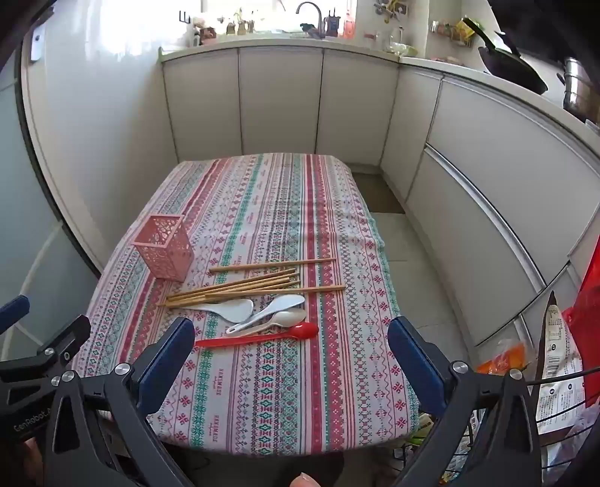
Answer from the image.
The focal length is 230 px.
How far into the scene is the spot at 318,287, counting from the camera (cm)?
Answer:
39.3 centimetres
Give an estimate of the distance between the spot at 338,373 and the spot at 198,406. Report lengths in cm.
Answer:
20.9 centimetres
Depth reading at the spot at 444,164 (cm)?
Answer:
68.0 centimetres
Where along the depth axis is the spot at 271,184, counting from the camera (cm)?
Answer:
62.3 centimetres
From the spot at 402,217, how far is the spot at 347,203 (cm)?
Answer:
65.6 centimetres
delta depth the spot at 402,217 vs the spot at 338,373 (cm)?
Answer:
77.7 centimetres
Please determine whether the spot at 347,203 is closer to the camera than the spot at 198,406.
Answer:
nope
